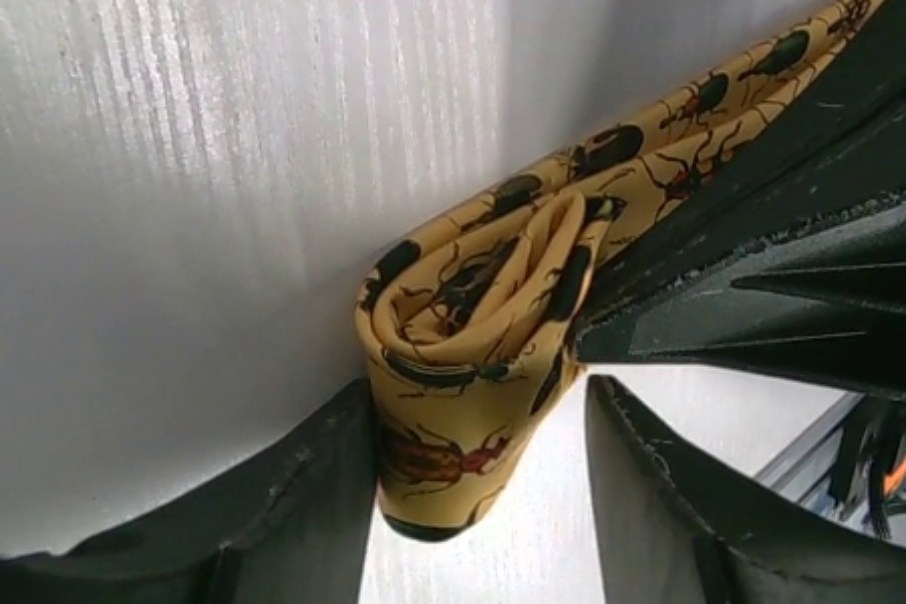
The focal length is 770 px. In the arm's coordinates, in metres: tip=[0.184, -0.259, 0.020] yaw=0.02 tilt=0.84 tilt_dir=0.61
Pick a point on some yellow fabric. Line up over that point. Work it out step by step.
Yellow fabric: pixel (464, 317)
Where the gripper would land: (459, 402)
Error right in the picture ≈ -0.004 m
Error up in the picture ≈ 0.021 m
Picture right, in the arm's axes = (cos(yaw), sin(yaw)) = (cos(0.02), sin(0.02)) = (1.000, 0.020)
Picture up, in the arm's axes = (-sin(yaw), cos(yaw)) = (-0.020, 1.000)
Move = error right * picture right + error up * picture up = -0.004 * (1.000, 0.020) + 0.021 * (-0.020, 1.000) = (-0.004, 0.021) m
New position = tip + move = (0.184, -0.259) + (-0.004, 0.021) = (0.180, -0.238) m
Distance to move = sqrt((-0.004)^2 + 0.021^2) = 0.021 m
Lined up to begin with (within 0.02 m)? 0.021 >= 0.02, so no
